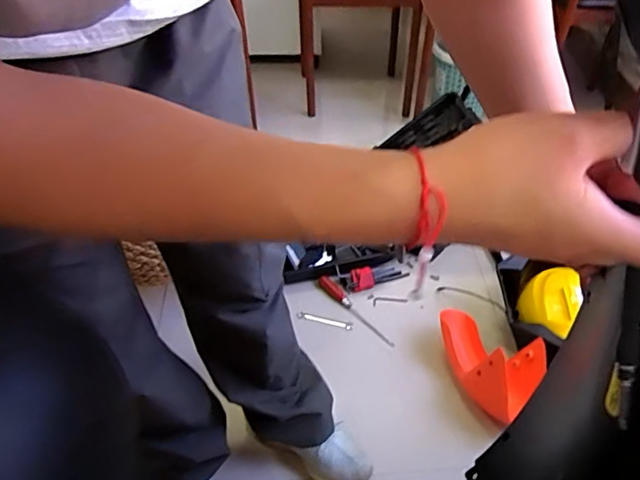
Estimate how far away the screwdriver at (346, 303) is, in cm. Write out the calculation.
Opposite edges: (320, 277), (394, 346)
True size across the line of sight ~ 24.2 cm
Size in the image = sqrt((394 - 320)**2 + (346 - 277)**2) = 101 px
Focal length ~ 520 px
Distance from the camera = focal length * true size / size in the image = 520 * 24.2 / 101 = 124.6 cm
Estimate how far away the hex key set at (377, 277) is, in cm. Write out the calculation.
Opposite edges: (345, 286), (406, 269)
True size across the line of sight ~ 15.7 cm
Size in the image = sqrt((406 - 345)**2 + (286 - 269)**2) = 63 px
Distance from the camera = focal length * true size / size in the image = 520 * 15.7 / 63 = 129.6 cm
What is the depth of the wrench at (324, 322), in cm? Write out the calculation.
Opposite edges: (296, 313), (352, 328)
True size across the line of sight ~ 14.0 cm
Size in the image = sqrt((352 - 296)**2 + (328 - 313)**2) = 58 px
Distance from the camera = focal length * true size / size in the image = 520 * 14.0 / 58 = 125.5 cm
